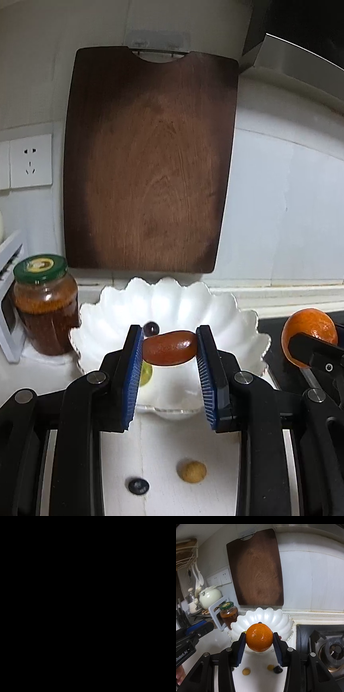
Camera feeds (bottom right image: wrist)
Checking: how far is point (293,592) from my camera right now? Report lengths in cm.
Approximately 36.8 centimeters
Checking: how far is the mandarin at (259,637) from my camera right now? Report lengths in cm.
Approximately 10.2 centimeters
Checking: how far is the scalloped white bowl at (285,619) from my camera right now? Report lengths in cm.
Approximately 36.8 centimeters
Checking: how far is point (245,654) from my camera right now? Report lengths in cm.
Approximately 27.9 centimeters
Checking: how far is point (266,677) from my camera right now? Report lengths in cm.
Approximately 18.2 centimeters
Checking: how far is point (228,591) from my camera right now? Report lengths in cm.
Approximately 49.6 centimeters
